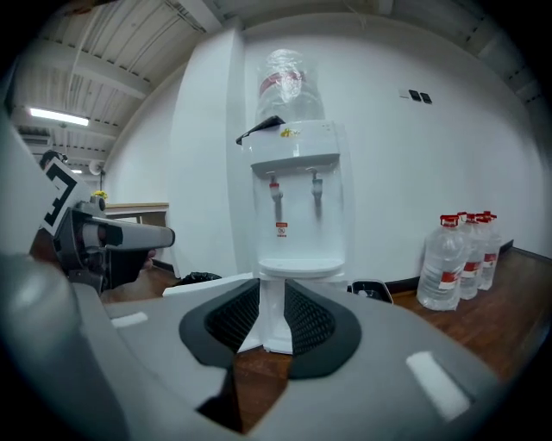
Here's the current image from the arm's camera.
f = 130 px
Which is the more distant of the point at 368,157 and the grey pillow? grey pillow not visible
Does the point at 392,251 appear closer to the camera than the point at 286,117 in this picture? no
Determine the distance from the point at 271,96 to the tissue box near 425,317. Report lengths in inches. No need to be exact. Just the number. no tissue box in this image
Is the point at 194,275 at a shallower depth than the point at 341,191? no
